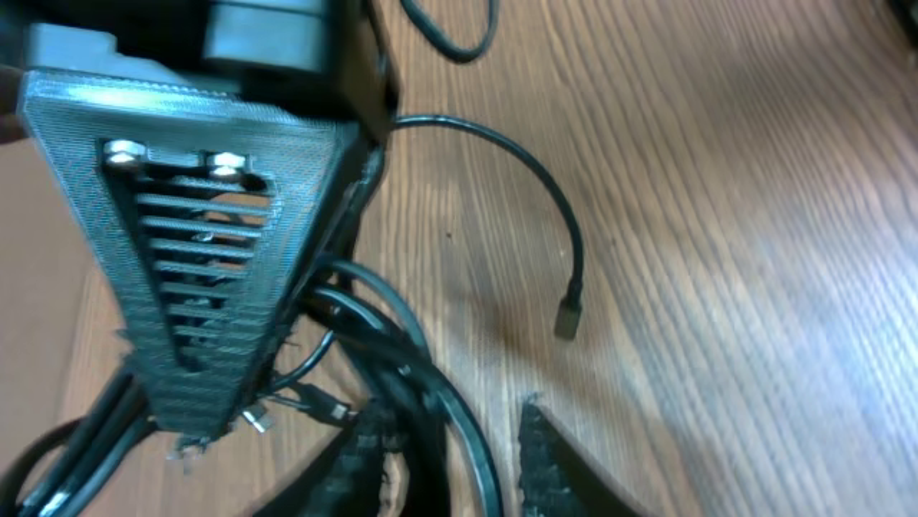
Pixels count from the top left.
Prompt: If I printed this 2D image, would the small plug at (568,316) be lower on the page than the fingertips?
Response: no

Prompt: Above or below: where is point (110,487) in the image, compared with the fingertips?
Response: below

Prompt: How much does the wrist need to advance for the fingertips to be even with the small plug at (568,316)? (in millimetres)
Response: 185 mm

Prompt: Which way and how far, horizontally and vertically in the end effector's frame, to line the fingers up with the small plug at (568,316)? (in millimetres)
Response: 70 mm to the right, then 95 mm down

